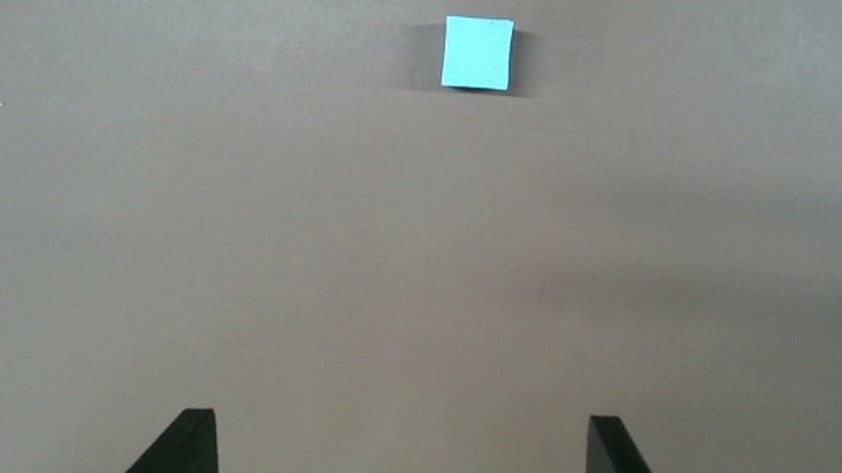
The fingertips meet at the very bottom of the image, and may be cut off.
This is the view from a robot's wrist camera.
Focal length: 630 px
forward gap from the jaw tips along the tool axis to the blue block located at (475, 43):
39.8 cm
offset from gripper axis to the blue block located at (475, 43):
3.8 cm right, then 17.5 cm up
